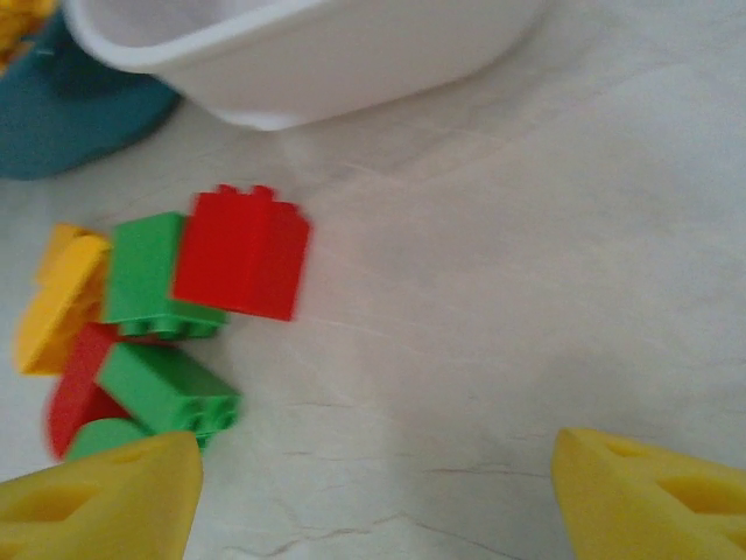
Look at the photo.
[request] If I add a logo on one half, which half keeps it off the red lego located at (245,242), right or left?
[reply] right
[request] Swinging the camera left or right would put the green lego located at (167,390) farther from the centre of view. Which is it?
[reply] right
